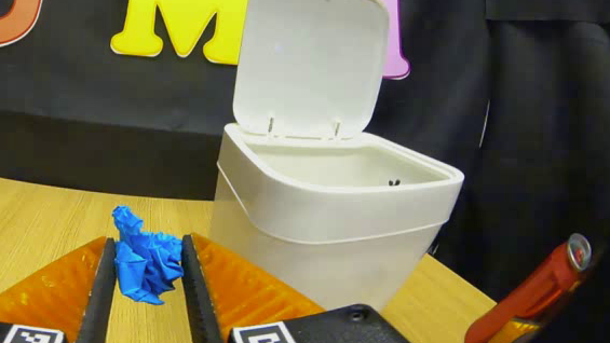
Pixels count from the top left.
Query: Range to the white garbage bin at <327, 208>? (Unit: centimeters) Answer in a sentence.
Result: Measured from the camera, the white garbage bin at <327, 208> is 21.1 centimeters away.
Query: Depth reading at the blue crumpled paper at <145, 263>? (Unit: centimeters) Answer in a sentence.
Result: The blue crumpled paper at <145, 263> is at a depth of 13.0 centimeters.
Query: For the surface at <415, 216> and the surface at <107, 200>, whose distance to the camera is larger? Answer in a sentence.
Result: Of the surface at <415, 216> and the surface at <107, 200>, the more distant from the viewpoint is the surface at <107, 200>.
Query: Which of these is closer to the viewer: the surface at <415, 18> or the surface at <114, 266>? Answer in a sentence.
Result: Comparing the surface at <415, 18> with the surface at <114, 266>, the nearer to the camera is the surface at <114, 266>.
Query: Looking at this photo, what's the depth of the surface at <427, 87>? (Unit: centimeters) Answer in a sentence.
Result: The distance from the camera to the surface at <427, 87> comes out to 85.3 centimeters.
Query: Can you tell if the surface at <281, 248> is closer to the camera than the surface at <392, 164>?
Result: Yes.
